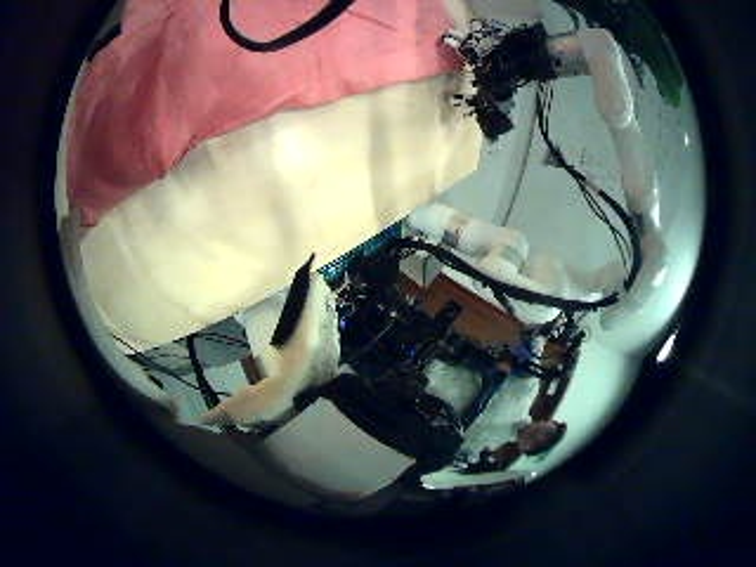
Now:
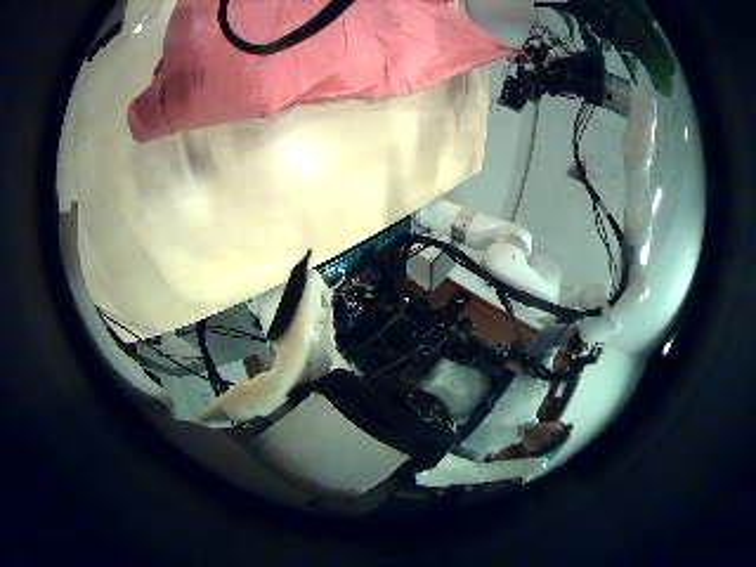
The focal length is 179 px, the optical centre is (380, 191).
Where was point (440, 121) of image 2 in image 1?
[435, 124]
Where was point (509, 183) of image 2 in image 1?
[505, 182]
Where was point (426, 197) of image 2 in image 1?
[421, 198]
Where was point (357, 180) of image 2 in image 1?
[346, 189]
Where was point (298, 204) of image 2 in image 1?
[284, 217]
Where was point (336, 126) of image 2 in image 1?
[322, 134]
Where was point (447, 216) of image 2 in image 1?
[440, 218]
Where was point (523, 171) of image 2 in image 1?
[519, 171]
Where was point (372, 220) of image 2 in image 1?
[362, 228]
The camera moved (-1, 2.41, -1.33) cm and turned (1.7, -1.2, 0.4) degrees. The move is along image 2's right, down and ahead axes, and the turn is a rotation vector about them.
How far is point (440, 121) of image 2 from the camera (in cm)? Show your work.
Same point in image 1: (435, 124)
Lens distortion: small
With the camera's turn undone = (435, 124) rotated by (-1.7, 1.2, -0.4) degrees = (438, 129)
Shift in y = 129 - 121 = 8 px, too small to triangulate
Estimated depth: about 39.9 cm
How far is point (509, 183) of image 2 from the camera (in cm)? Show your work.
Same point in image 1: (505, 182)
Lens distortion: too large to triangulate
Estimated depth: about 101.6 cm
